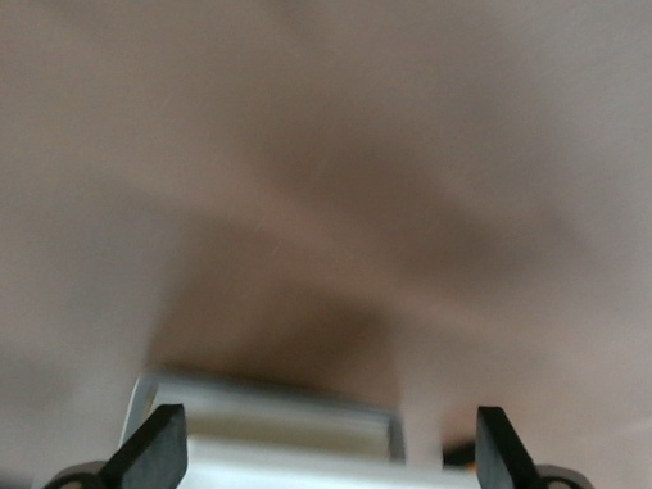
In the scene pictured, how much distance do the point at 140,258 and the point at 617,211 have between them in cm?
33.0

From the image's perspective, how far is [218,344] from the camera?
45.6 centimetres

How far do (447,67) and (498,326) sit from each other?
255 millimetres

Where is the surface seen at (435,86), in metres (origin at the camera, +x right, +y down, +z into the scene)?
(0.057, -0.082, 0.254)

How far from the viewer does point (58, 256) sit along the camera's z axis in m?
0.367

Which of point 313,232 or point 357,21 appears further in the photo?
point 313,232

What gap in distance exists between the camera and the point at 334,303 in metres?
0.402

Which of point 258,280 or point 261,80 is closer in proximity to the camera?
point 261,80

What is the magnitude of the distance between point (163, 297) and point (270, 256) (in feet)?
0.337

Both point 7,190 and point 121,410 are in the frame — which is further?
point 121,410

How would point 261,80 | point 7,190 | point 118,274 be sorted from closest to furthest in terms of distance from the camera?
point 261,80 → point 7,190 → point 118,274

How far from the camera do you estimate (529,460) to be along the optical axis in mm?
116

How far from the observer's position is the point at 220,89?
0.856ft

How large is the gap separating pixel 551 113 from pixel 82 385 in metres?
0.500

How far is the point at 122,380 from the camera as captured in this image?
51.3 cm

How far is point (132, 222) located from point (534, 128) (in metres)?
0.258

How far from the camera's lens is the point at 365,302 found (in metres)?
0.399

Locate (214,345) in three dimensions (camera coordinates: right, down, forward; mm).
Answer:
(-100, 92, 458)

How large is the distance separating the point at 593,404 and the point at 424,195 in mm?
392

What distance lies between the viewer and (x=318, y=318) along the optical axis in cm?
42.1

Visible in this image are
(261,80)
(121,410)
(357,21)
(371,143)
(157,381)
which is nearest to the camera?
(357,21)

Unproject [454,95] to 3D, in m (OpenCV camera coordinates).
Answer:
(0.068, -0.078, 0.257)

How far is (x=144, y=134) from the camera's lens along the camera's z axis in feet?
0.932
